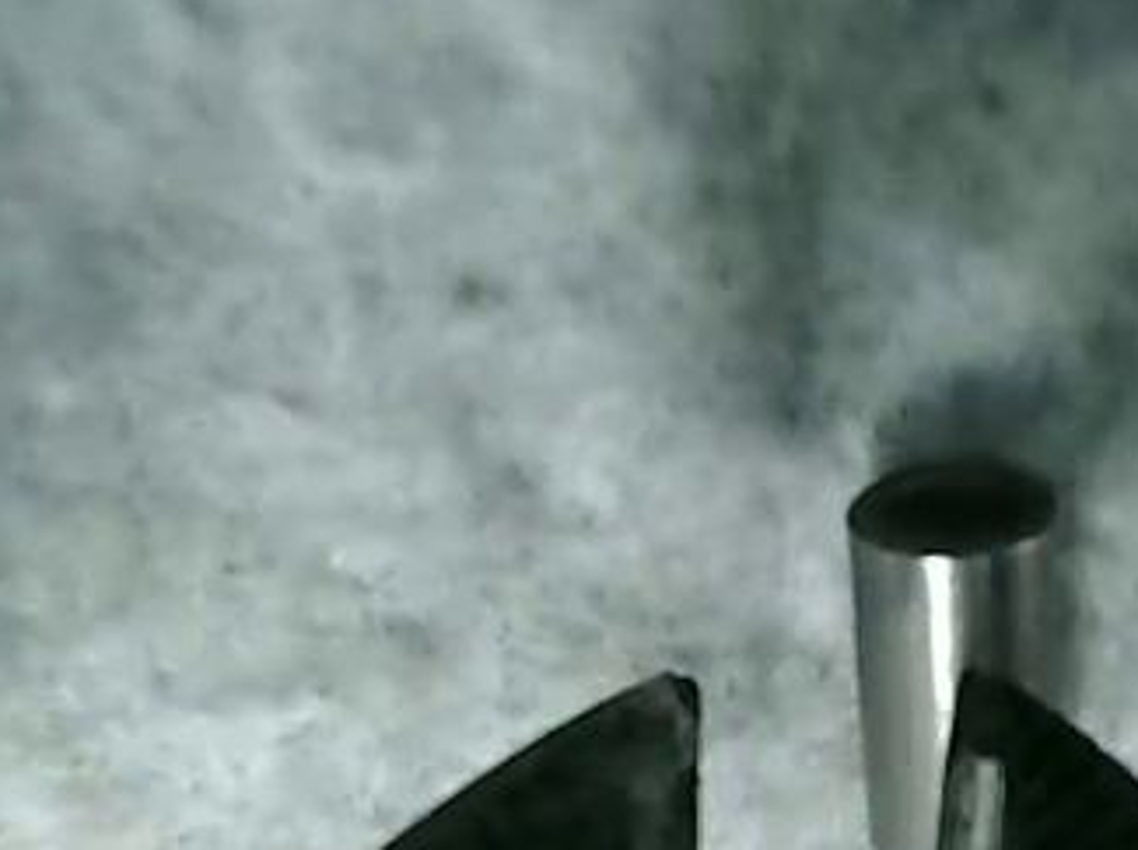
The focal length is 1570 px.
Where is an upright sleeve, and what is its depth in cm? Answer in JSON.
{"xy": [950, 620], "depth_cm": 13.3}
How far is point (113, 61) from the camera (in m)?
0.122
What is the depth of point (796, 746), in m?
0.149
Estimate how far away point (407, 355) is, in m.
0.132
